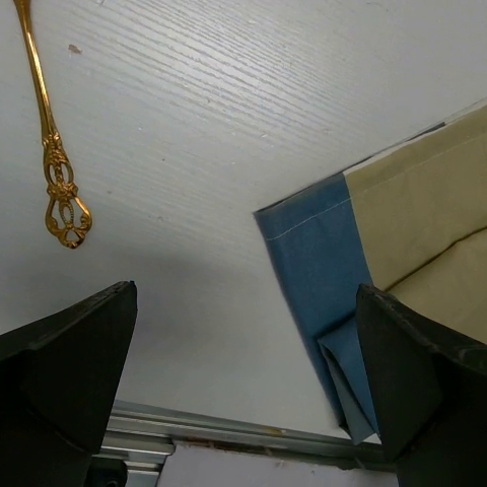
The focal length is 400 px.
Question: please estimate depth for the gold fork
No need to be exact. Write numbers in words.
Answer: twenty-three centimetres

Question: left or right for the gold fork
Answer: left

